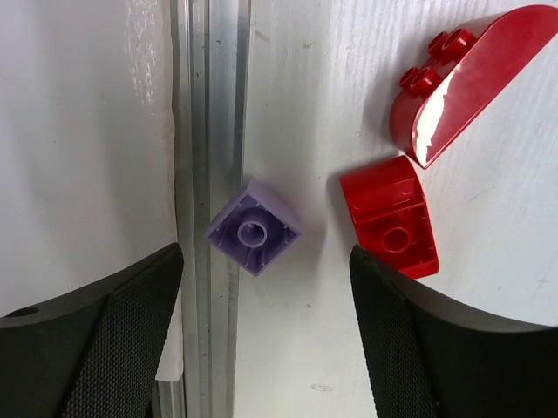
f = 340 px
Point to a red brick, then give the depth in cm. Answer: <388, 218>, 14.9 centimetres
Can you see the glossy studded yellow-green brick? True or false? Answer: false
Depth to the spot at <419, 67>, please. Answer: Roughly 14.2 centimetres from the viewpoint.
